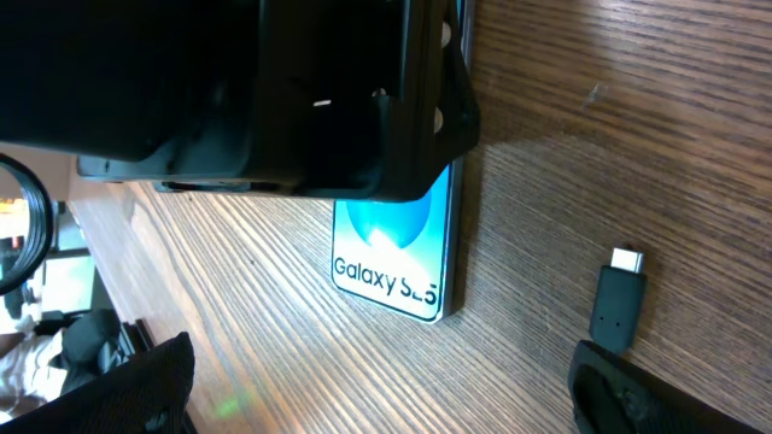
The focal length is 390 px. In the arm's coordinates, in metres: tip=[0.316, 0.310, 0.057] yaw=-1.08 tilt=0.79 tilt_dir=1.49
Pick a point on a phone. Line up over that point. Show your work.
Phone: at (395, 240)
Spot straight below the gripper: (501, 303)
Error right in the image ≈ -0.046 m
Error up in the image ≈ 0.021 m
Image right, in the arm's axes = (cos(yaw), sin(yaw)) = (cos(-1.08), sin(-1.08)) = (0.471, -0.882)
Image up, in the arm's axes = (-sin(yaw), cos(yaw)) = (0.882, 0.471)
Move = error right × image right + error up × image up = -0.046 × (0.471, -0.882) + 0.021 × (0.882, 0.471) = (-0.003, 0.050) m
Target = tip + move = (0.316, 0.310) + (-0.003, 0.050) = (0.313, 0.360) m
Distance to move = √((-0.003)² + 0.050²) = 0.050 m
Lined up to begin with (within 0.02 m)? 0.050 ≥ 0.02, so no
